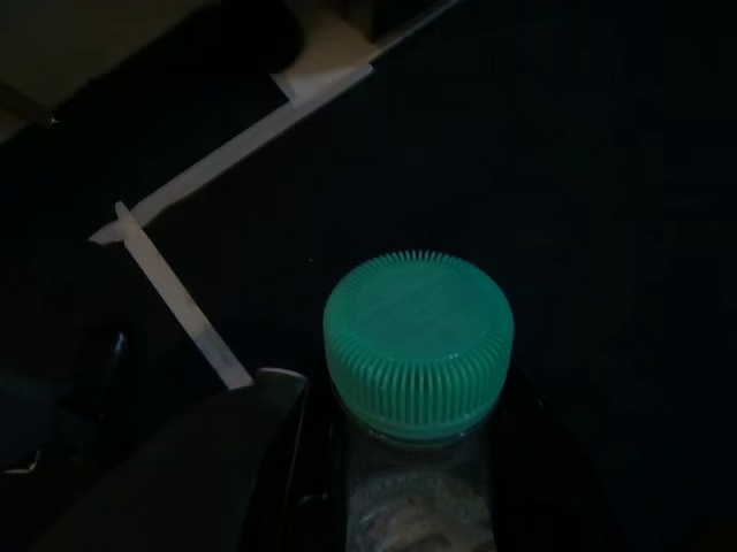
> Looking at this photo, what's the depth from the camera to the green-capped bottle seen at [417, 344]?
6.7 centimetres
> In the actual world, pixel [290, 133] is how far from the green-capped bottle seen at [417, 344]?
58.3 centimetres
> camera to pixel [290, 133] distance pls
60.6 centimetres
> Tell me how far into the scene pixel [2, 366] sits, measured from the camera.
58.8 centimetres
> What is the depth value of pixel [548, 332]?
57.1 centimetres
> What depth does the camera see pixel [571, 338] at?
56.7 centimetres
